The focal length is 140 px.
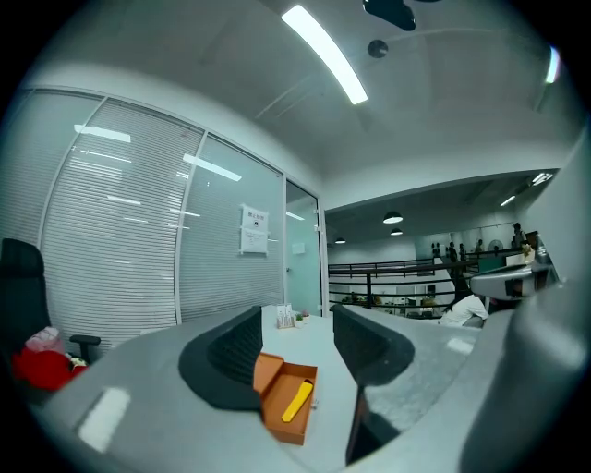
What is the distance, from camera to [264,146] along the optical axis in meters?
1.539

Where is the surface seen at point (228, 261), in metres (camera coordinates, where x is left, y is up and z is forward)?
(0.571, -0.189, 1.105)

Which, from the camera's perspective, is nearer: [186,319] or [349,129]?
[186,319]

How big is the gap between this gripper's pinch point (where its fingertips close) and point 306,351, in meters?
0.560

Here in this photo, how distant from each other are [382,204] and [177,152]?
498.1 centimetres

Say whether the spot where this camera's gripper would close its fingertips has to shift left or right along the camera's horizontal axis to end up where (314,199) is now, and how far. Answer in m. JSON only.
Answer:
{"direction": "right", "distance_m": 0.310}

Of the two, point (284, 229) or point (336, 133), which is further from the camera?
point (336, 133)

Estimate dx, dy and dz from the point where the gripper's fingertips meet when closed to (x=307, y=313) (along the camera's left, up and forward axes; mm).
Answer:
(-63, -401, 687)

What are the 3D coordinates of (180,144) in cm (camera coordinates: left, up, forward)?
(95.4, 78.5, 82.1)

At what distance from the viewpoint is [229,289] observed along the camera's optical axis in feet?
3.526

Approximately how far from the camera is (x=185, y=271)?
0.835 metres

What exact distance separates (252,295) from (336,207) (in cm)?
192.2

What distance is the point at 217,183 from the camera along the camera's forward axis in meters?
1.087

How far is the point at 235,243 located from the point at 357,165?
2278 millimetres

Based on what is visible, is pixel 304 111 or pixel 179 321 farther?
pixel 304 111

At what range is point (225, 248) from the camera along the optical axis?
43.34 inches

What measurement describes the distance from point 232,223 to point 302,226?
112.6 cm

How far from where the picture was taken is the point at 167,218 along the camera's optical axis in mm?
766

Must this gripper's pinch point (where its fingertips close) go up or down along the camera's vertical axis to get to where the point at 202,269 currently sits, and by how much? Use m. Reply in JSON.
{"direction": "down", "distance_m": 0.173}

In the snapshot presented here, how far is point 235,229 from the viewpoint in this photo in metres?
1.190

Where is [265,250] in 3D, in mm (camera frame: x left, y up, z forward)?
(316, -116, 1408)

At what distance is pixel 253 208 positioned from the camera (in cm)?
135.6

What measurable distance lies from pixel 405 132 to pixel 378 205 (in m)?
2.752

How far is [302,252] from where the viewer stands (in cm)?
205.8

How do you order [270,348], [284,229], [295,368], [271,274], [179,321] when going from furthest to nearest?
[284,229], [271,274], [179,321], [270,348], [295,368]

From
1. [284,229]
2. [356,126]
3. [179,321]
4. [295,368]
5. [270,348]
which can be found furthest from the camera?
[356,126]

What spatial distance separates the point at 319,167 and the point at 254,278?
2.355m
